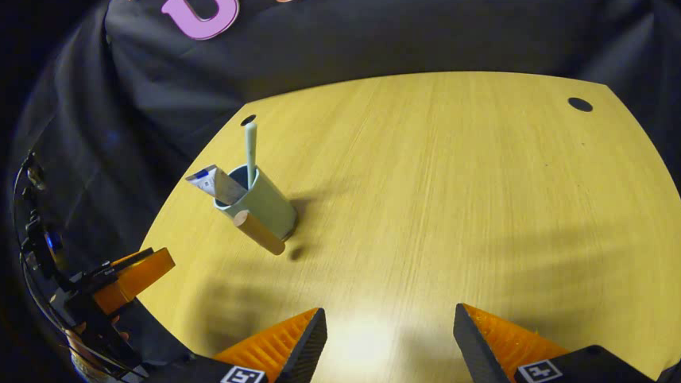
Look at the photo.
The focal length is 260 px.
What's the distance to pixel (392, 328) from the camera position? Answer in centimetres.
Looks like 23.0 centimetres.
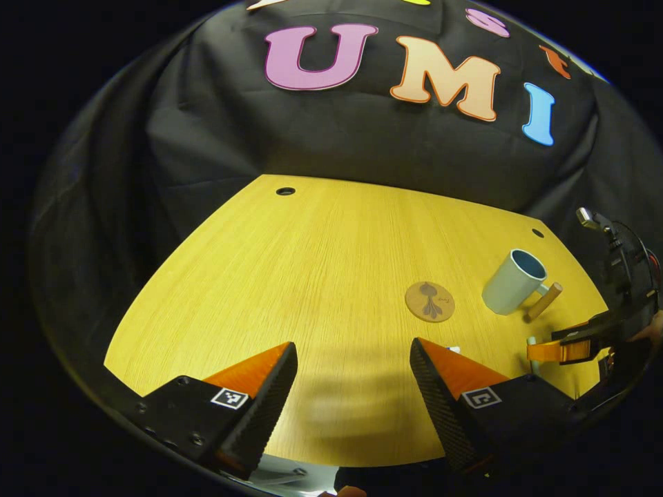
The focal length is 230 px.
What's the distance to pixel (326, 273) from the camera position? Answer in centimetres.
Looks like 33.3 centimetres.
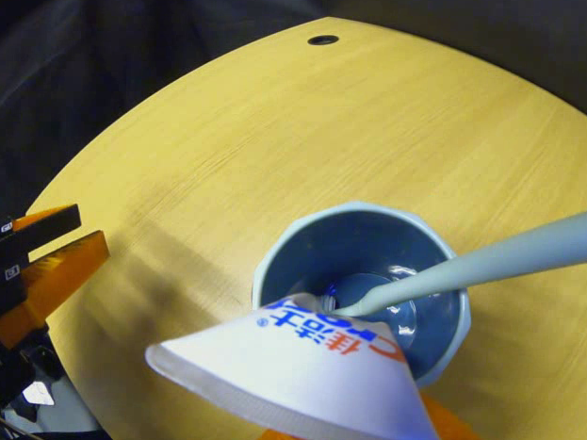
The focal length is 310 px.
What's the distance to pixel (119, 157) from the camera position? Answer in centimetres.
Looks like 38.3 centimetres.
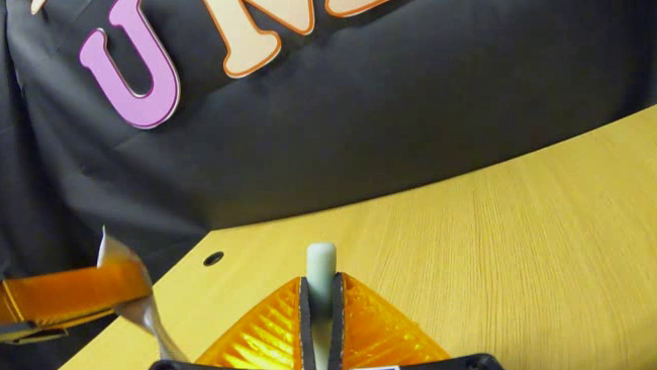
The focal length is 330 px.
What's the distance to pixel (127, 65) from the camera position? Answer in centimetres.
Looks like 57.9 centimetres.
